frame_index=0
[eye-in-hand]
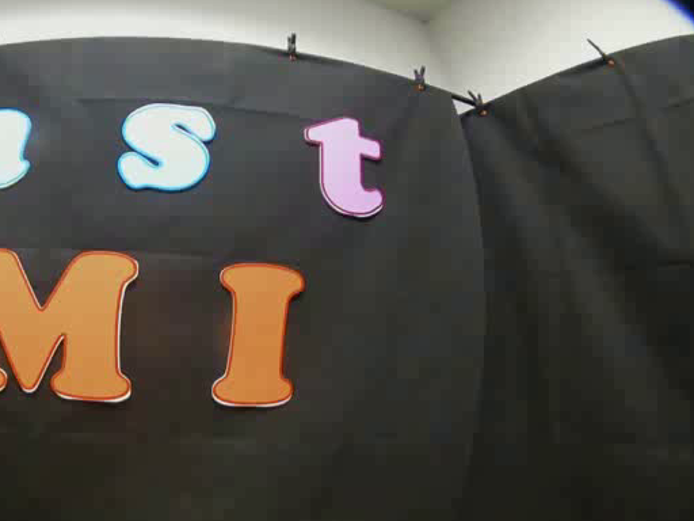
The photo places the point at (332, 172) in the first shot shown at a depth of 94.7 cm.
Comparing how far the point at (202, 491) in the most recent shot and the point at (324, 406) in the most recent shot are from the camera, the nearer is the point at (202, 491) in the most recent shot.
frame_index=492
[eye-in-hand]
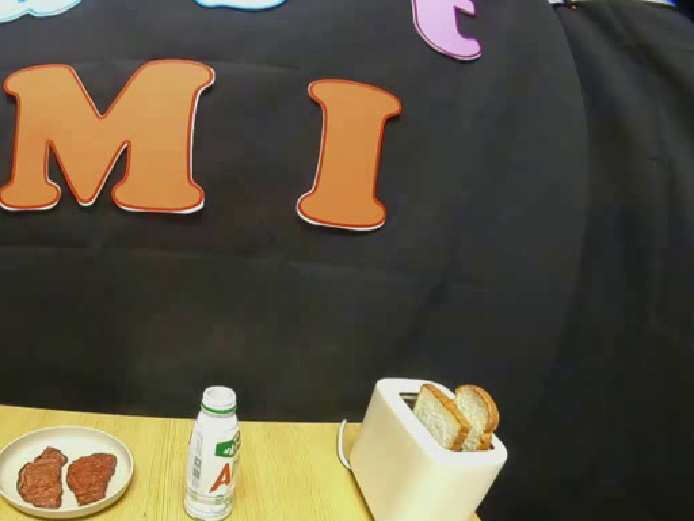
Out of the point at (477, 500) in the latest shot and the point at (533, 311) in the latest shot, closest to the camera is the point at (477, 500) in the latest shot.
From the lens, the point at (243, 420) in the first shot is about 72.6 cm away.
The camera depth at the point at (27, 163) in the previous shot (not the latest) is 65.8 cm.
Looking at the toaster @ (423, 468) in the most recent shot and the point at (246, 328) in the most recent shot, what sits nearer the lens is the toaster @ (423, 468) in the most recent shot.
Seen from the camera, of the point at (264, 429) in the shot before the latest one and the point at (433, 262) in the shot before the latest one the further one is the point at (433, 262) in the shot before the latest one.
